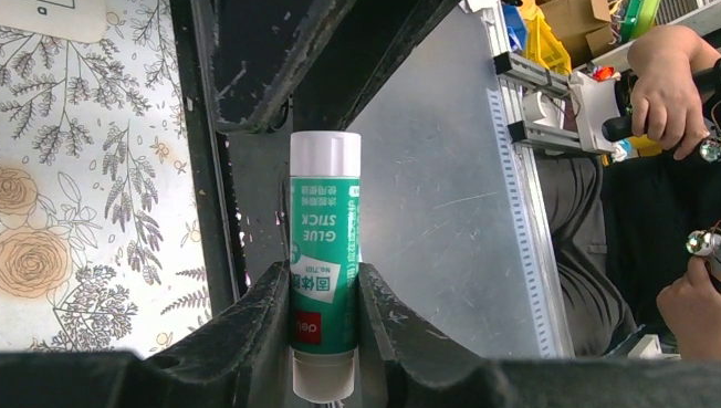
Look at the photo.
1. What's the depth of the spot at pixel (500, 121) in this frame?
roughly 73.4 cm
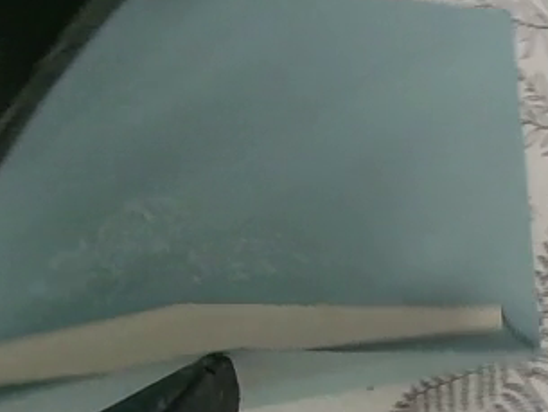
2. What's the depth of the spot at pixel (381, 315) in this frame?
roughly 22.2 cm
